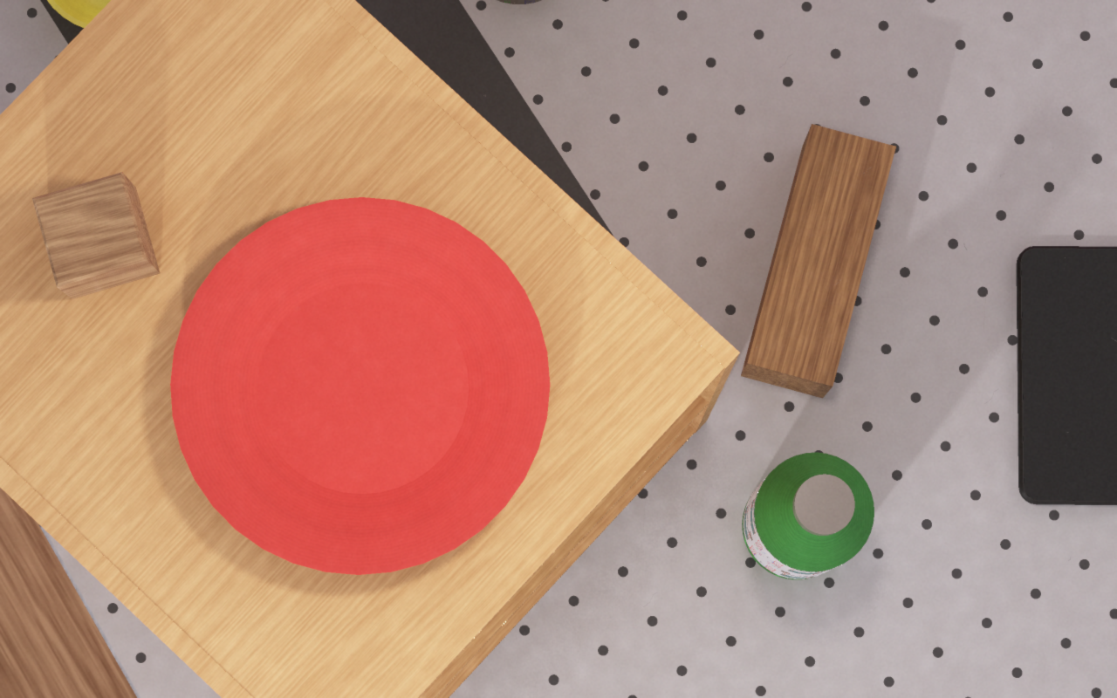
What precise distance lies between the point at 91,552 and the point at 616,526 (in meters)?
0.404

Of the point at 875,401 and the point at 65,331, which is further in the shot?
the point at 875,401

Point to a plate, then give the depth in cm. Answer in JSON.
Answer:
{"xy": [359, 386], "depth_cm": 125.7}

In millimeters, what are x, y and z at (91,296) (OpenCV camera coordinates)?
(-211, -24, 1267)

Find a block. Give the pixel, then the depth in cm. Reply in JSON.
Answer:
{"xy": [818, 261], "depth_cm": 153.0}

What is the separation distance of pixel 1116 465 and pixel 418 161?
503mm

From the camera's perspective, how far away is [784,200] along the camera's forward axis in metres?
1.598

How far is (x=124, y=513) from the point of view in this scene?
49.41 inches

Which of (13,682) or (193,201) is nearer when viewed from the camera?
(193,201)

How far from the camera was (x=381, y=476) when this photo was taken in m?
1.252

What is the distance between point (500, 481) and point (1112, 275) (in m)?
0.494

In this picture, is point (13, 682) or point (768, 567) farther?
point (13, 682)

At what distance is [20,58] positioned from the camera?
1611 mm

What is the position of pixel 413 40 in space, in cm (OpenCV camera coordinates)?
(-8.3, -17.7, 161.1)

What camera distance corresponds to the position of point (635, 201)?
1.599 metres

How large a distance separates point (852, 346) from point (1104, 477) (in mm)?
159

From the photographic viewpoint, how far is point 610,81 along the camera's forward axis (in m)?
1.607

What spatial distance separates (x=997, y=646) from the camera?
5.141ft

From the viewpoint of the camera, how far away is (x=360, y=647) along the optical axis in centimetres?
124.7
